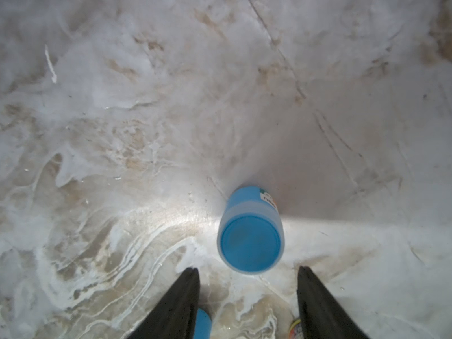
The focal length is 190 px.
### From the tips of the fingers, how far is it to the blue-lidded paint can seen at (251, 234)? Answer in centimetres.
2.1 centimetres.

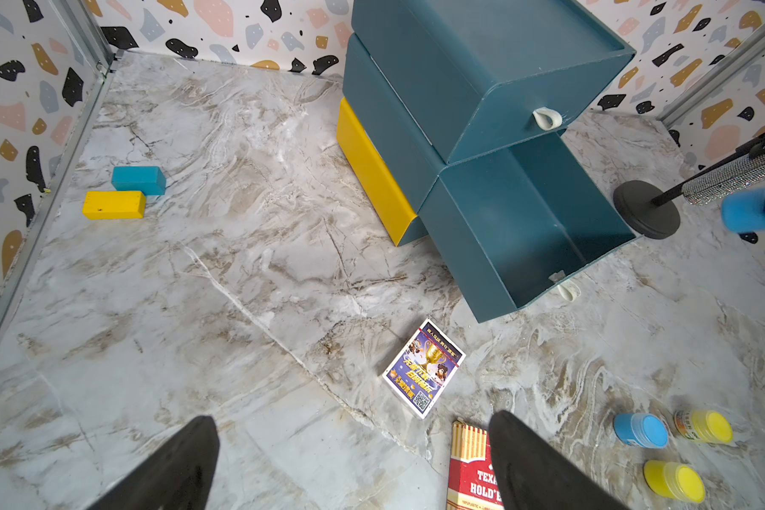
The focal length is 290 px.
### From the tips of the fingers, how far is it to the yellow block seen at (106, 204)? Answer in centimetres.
39.8 centimetres.

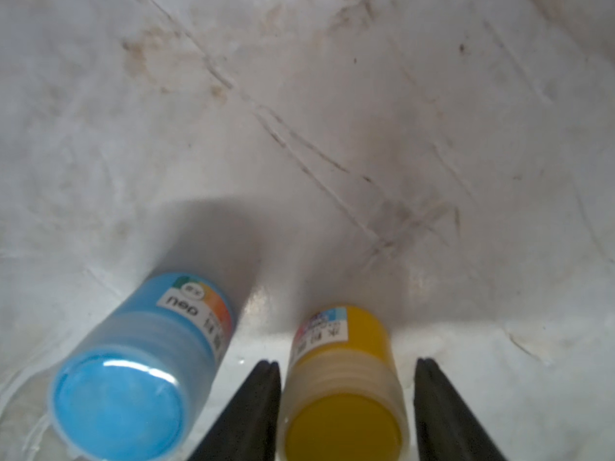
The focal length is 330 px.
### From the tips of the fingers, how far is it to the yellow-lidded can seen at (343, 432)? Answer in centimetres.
1.5 centimetres.

